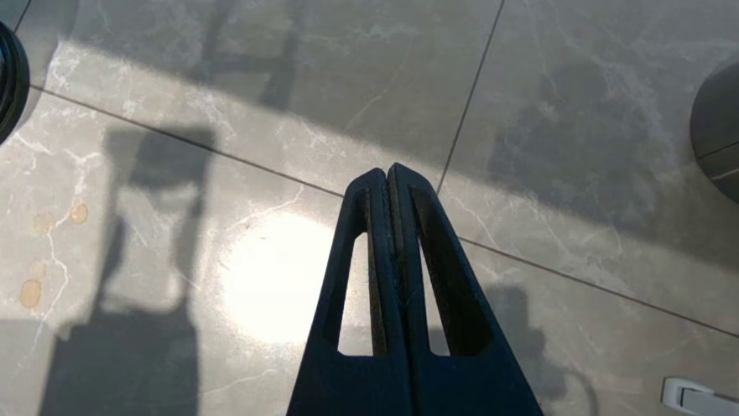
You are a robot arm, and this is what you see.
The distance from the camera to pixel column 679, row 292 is 25.7 inches.
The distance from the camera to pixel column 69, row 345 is 24.8 inches.
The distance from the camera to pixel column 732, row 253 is 26.0 inches.
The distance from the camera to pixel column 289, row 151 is 26.5 inches.
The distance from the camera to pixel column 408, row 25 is 27.7 inches.
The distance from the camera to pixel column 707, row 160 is 26.2 inches.
